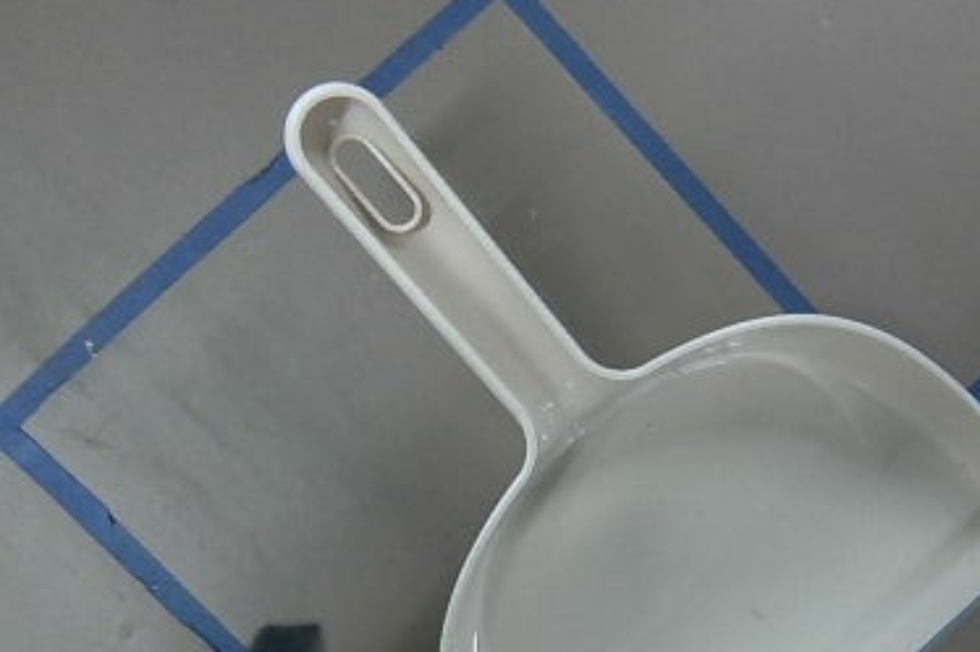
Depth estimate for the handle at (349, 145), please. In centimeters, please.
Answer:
44.1cm.
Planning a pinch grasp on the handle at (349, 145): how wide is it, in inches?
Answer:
1.4in.
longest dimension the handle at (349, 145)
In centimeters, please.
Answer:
15.1cm.
